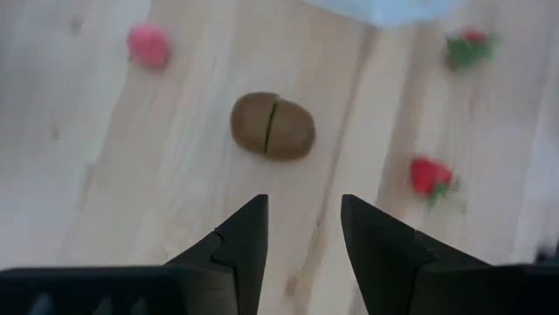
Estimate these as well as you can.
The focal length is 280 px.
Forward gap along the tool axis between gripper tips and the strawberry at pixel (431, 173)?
0.117 meters.
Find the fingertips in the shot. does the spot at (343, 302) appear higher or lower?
In the shot, the spot at (343, 302) appears lower than the fingertips.
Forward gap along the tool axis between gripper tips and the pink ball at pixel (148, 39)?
0.143 meters.
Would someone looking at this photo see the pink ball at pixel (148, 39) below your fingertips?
No.
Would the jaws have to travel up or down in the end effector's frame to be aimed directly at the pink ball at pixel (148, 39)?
To aim directly at the pink ball at pixel (148, 39), the end effector must shift, in its own frame, up.
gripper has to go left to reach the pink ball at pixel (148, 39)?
yes
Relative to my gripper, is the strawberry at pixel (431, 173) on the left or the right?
Right, judging by the image.
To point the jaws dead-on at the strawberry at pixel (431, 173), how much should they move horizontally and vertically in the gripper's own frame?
You'd move 0.113 meters to the right and 0.033 meters down.
